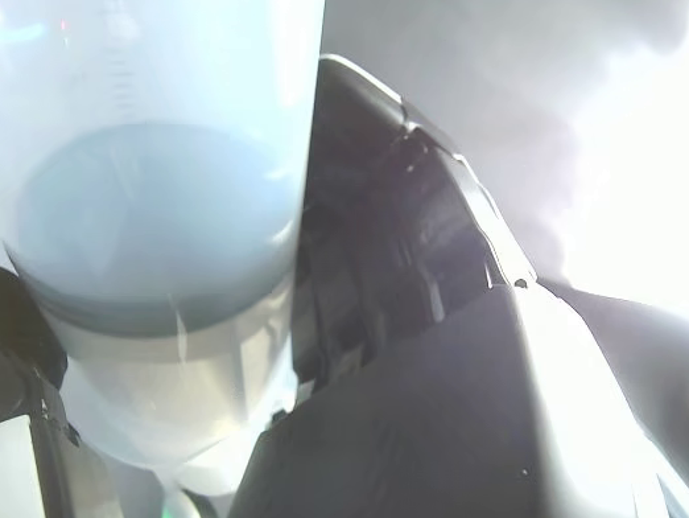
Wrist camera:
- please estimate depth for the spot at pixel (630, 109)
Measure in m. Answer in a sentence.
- The distance from the camera to the spot at pixel (630, 109) is 0.315 m.
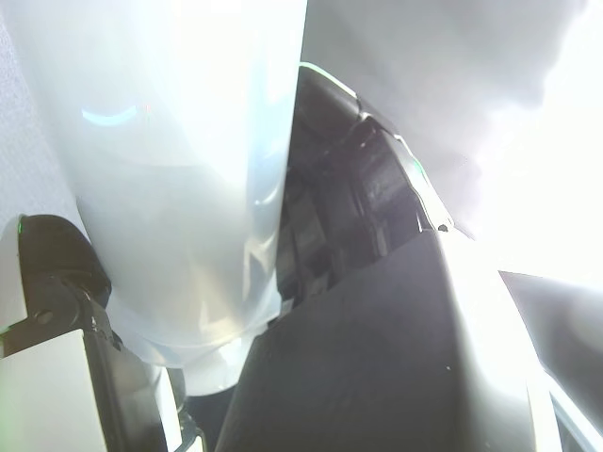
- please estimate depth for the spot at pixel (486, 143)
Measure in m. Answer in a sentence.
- The distance from the camera to the spot at pixel (486, 143) is 0.336 m.
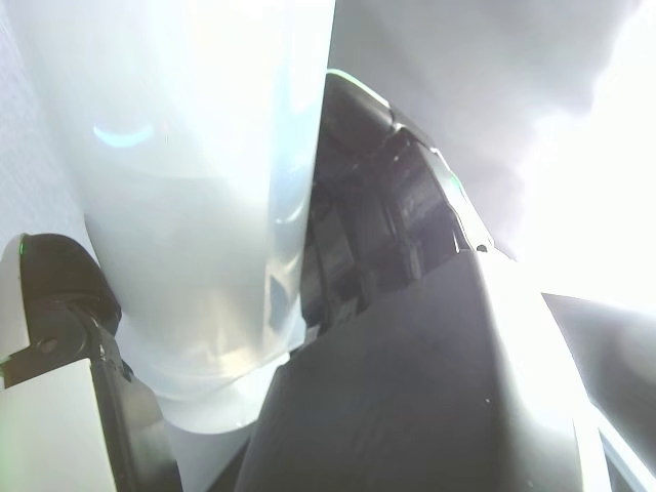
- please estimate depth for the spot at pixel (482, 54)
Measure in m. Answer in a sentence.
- The distance from the camera to the spot at pixel (482, 54) is 0.294 m.
